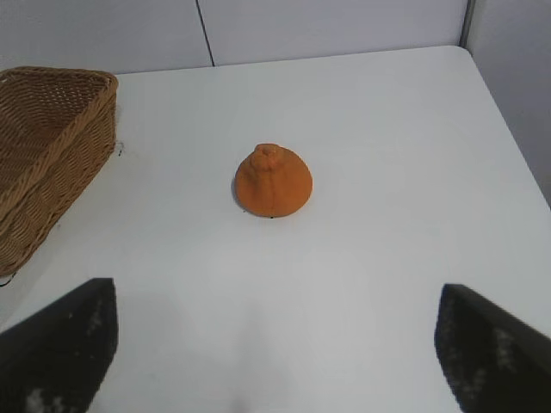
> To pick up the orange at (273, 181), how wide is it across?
roughly 9.2 centimetres
